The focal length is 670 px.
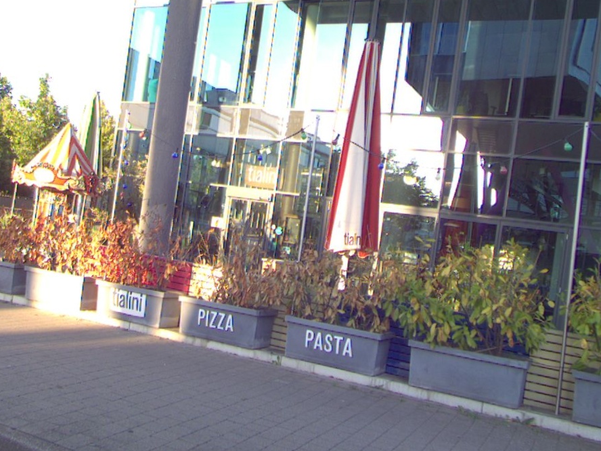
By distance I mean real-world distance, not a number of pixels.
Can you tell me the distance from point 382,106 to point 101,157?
24.1ft

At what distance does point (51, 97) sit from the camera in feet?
99.2

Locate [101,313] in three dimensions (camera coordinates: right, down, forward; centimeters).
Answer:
(-243, 103, 794)

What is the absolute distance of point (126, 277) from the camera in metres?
7.95

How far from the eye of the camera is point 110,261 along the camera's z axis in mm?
8517

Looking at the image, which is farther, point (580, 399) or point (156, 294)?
point (156, 294)

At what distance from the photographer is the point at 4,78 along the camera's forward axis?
7409cm

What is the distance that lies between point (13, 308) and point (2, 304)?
1.00ft

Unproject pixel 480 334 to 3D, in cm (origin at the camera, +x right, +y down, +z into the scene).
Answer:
(164, 96, 642)

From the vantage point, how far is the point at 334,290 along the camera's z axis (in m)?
7.11

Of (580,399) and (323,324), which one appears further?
(323,324)

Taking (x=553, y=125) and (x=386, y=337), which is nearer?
(x=386, y=337)

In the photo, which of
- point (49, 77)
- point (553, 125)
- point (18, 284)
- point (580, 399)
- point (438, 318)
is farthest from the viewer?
point (49, 77)

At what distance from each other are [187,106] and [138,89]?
7.88 meters

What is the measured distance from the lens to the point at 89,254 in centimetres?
823

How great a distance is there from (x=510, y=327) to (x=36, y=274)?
569 centimetres

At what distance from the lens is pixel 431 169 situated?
6.78 meters

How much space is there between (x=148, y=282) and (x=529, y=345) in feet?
14.7

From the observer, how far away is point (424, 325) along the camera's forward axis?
648 cm

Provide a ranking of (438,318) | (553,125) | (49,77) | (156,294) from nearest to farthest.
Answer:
(438,318) → (156,294) → (553,125) → (49,77)

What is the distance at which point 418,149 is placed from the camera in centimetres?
1544

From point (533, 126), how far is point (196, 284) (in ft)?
30.6

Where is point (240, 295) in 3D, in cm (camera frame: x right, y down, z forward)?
(-65, 72, 712)
